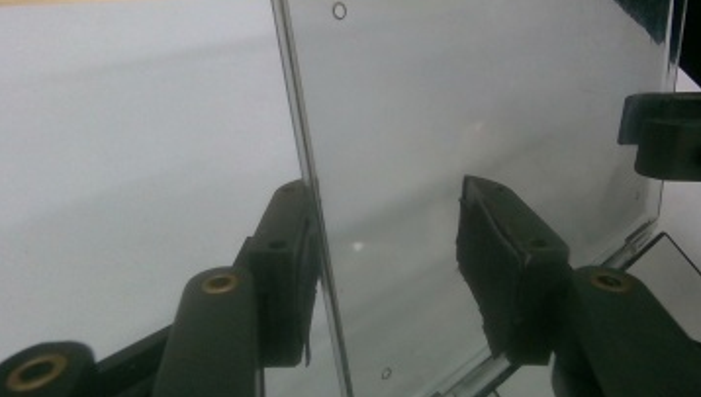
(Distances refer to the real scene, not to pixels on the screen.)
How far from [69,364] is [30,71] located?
0.582 feet

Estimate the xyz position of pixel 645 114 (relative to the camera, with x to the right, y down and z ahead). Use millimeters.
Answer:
(133, -38, 190)

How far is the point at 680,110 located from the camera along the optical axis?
0.185 m

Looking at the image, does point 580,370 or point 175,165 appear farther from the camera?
point 175,165

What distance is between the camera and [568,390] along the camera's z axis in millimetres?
66

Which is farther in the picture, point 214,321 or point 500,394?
point 500,394

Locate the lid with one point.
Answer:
(480, 98)

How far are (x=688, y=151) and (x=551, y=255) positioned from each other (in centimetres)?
13.2

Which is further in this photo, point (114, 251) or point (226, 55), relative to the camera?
point (226, 55)

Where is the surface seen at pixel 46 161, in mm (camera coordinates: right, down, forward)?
(-120, -15, 165)

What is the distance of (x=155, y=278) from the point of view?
0.521 feet

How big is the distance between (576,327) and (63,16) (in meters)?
0.244

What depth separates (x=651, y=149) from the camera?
0.166 metres

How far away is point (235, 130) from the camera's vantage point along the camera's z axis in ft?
0.664

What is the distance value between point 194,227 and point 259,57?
106 millimetres

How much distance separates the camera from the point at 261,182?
193 millimetres

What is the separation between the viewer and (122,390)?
0.064 m

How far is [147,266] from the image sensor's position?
16.0cm
